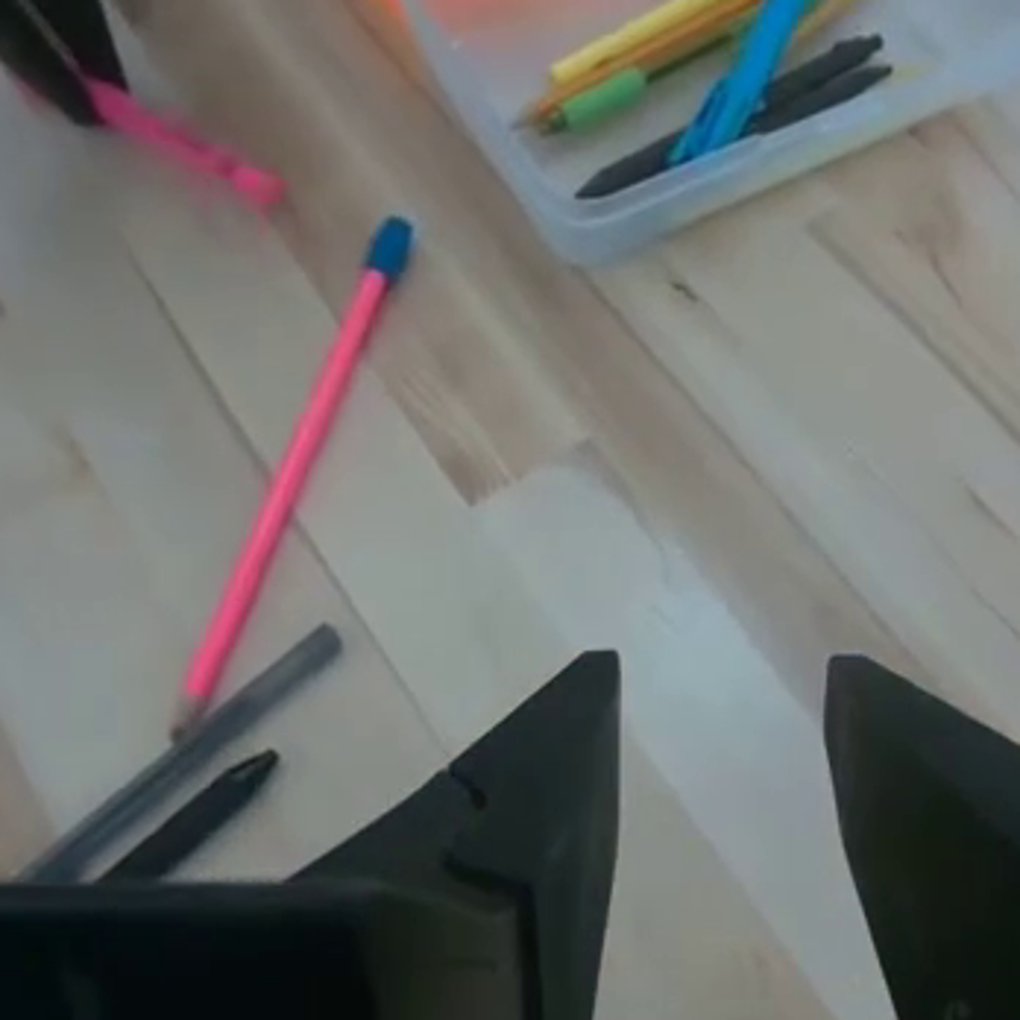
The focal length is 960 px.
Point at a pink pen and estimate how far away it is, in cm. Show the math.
Position in the image: (388, 253)
Edges: (184, 732), (403, 220)
Span in pixels = √((403 - 184)² + (732 - 220)²) = 557 px
Physical span ≈ 17.7 cm
Depth = focal length × physical span / span in pixels = 960 × 17.7 / 557 = 30.5 cm
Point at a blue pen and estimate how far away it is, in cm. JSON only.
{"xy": [734, 98], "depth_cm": 32.6}
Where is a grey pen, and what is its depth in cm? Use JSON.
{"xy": [265, 693], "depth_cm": 26.4}
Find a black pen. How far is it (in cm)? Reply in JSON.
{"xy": [218, 801], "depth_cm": 24.9}
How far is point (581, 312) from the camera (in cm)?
32.1
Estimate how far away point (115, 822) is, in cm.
24.8
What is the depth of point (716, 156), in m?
0.31
